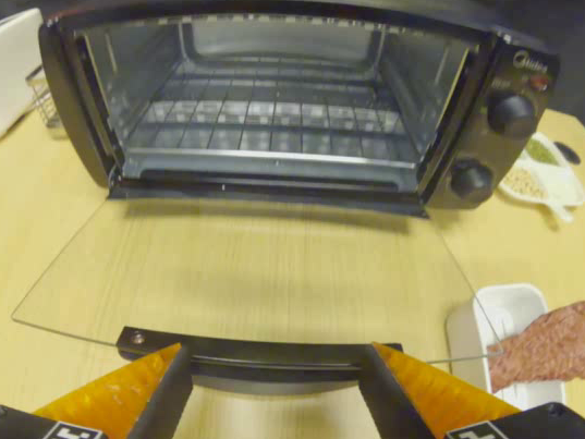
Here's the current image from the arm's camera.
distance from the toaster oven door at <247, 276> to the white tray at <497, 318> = 194 millimetres
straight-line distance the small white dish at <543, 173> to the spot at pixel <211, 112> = 388 millimetres
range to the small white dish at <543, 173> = 345 millimetres
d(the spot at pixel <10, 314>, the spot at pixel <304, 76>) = 418 millimetres
